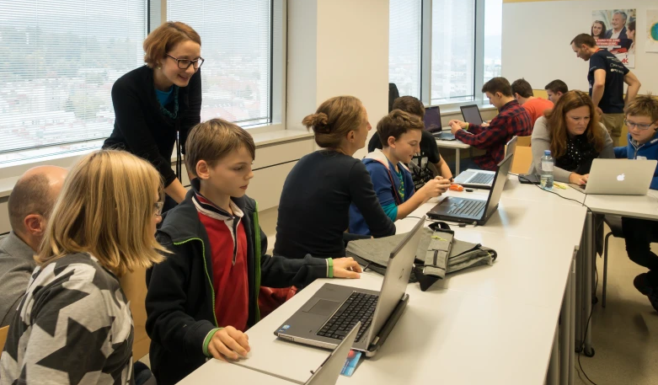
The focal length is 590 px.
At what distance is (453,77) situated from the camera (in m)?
7.84

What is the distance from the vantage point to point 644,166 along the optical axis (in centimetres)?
314

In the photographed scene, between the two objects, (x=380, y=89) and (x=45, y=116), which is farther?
(x=380, y=89)

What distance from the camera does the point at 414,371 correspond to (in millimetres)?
1346

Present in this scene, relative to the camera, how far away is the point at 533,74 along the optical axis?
24.5ft

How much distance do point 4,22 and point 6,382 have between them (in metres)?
2.26

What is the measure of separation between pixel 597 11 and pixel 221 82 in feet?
16.4

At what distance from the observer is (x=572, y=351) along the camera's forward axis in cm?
240

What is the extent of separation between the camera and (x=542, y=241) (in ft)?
7.82

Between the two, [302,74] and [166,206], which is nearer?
[166,206]

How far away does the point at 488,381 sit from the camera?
1.30 metres

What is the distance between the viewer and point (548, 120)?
374 cm

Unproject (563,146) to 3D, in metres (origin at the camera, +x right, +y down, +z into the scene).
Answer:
(1.45, -0.29, 3.67)

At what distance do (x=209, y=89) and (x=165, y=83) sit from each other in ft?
5.05

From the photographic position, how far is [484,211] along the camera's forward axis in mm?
2672

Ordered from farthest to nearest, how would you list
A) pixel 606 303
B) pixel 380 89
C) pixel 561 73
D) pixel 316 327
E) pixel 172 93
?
pixel 561 73
pixel 380 89
pixel 606 303
pixel 172 93
pixel 316 327

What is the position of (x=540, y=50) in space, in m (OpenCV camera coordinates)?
(2.64, -1.77, 7.40)

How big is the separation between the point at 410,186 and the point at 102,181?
2.21 m

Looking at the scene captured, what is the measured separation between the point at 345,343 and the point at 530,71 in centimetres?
728

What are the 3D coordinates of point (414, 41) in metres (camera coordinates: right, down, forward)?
(1.01, -1.77, 6.93)

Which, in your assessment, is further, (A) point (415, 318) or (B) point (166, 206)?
(B) point (166, 206)

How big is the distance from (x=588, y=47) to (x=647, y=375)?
13.4 feet

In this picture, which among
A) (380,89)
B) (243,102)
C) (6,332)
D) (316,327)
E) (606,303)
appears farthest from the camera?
(380,89)
